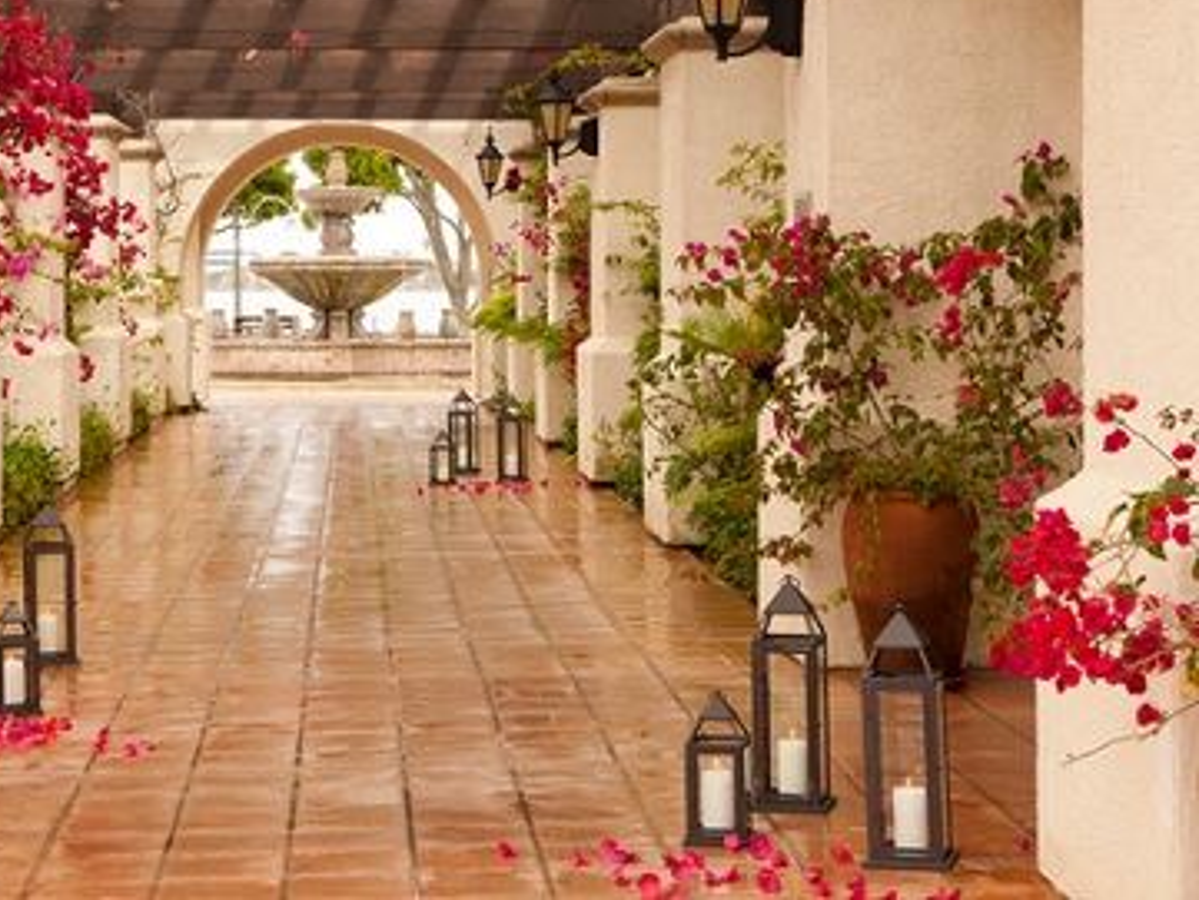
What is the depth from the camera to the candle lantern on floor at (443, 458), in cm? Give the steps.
Edge pixels: (440, 429), (441, 486)
Real size across the view ≈ 36.6 cm
Size in the image = sqrt((441 - 440)^2 + (486 - 429)^2) = 57 px
Focal length ≈ 2490 px
Depth = focal length * real size / size in the image = 2490 * 36.6 / 57 = 1598.8 cm
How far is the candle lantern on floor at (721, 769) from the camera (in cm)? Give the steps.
Edge pixels: (717, 690), (716, 847)
Real size across the view ≈ 38.0 cm
Size in the image = sqrt((717 - 716)^2 + (847 - 690)^2) = 157 px
Depth = focal length * real size / size in the image = 2490 * 38.0 / 157 = 602.7 cm
